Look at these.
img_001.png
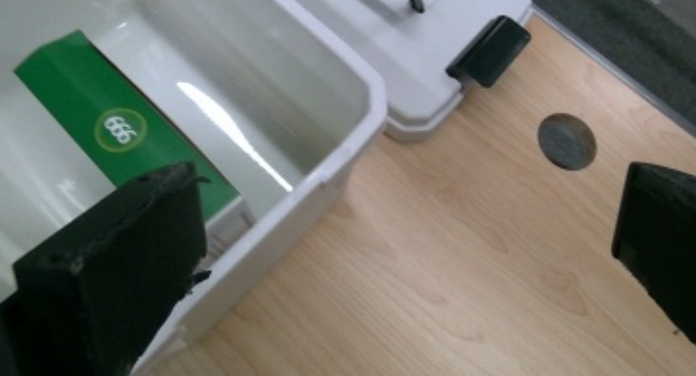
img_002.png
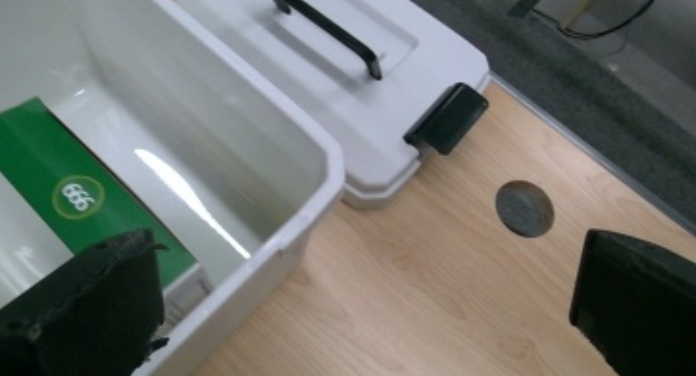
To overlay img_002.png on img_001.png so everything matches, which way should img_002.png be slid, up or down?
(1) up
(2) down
1
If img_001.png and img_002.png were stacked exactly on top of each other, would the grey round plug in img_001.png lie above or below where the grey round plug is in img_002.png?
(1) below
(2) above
2
